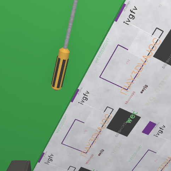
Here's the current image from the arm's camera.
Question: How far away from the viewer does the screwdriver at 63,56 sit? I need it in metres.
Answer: 0.250 m

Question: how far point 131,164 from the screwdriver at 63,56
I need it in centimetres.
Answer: 104.2 cm

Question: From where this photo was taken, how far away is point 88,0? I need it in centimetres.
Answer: 23.7 cm

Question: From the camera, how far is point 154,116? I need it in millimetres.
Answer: 1058 mm

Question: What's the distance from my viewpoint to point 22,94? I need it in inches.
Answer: 11.2 in

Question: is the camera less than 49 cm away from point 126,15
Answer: Nope

